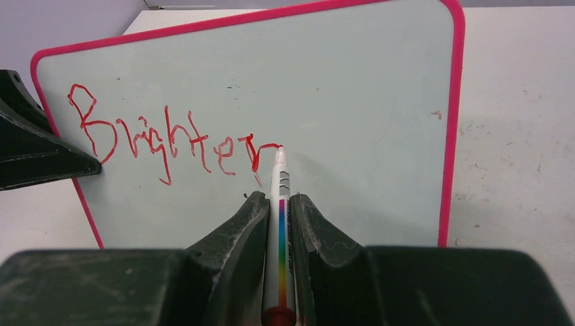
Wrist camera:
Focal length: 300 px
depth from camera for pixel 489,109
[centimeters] Looks like 36.8 centimeters.
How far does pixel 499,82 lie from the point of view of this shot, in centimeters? The camera is 38.3 centimeters from pixel 499,82.
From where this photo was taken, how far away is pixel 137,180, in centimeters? That's 27.3 centimeters.
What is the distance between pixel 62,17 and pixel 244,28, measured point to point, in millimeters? Approximately 649 millimeters.
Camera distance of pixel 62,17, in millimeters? Somewhere near 618 millimeters.
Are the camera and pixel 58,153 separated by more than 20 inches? no
